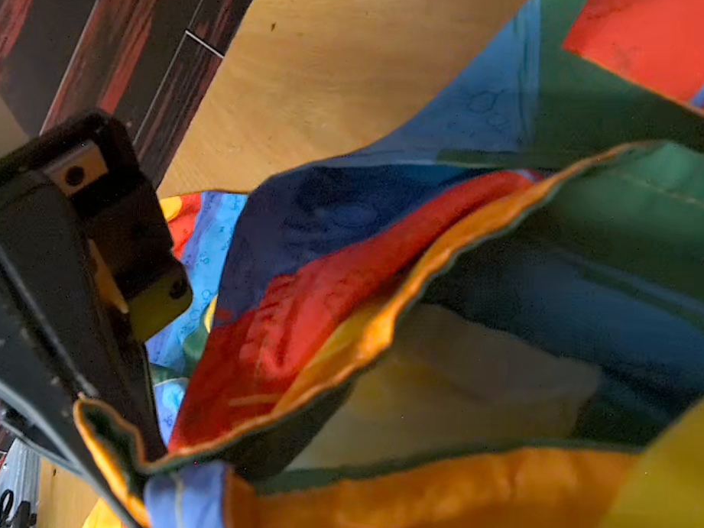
### The spot at pixel (173, 13) closer than the spot at pixel (27, 332)?
Options: Yes | No
No

### The spot at pixel (147, 488) or the spot at pixel (250, 38), which one's closer?
Options: the spot at pixel (250, 38) | the spot at pixel (147, 488)
the spot at pixel (147, 488)

### Does the spot at pixel (110, 449) sit beyond the 6 centimetres mark from the camera?
Options: No | Yes
Yes

### How far does the spot at pixel (173, 13) sit from the spot at pixel (110, 449)?
Options: 65.3 centimetres | 30.9 centimetres | 137.8 centimetres | 14.7 centimetres
65.3 centimetres

### depth from camera for the spot at pixel (46, 418)
Options: 8.6 centimetres | 19.9 centimetres | 13.1 centimetres | 30.2 centimetres
8.6 centimetres

### Estimate the camera's range to the spot at pixel (350, 54).
Options: 18.3 centimetres | 36.6 centimetres
36.6 centimetres

### Taking depth into account, what's the distance between the spot at pixel (147, 488) and the spot at pixel (27, 332)?
Options: 4.1 centimetres | 0.5 centimetres | 1.0 centimetres | 2.0 centimetres
4.1 centimetres

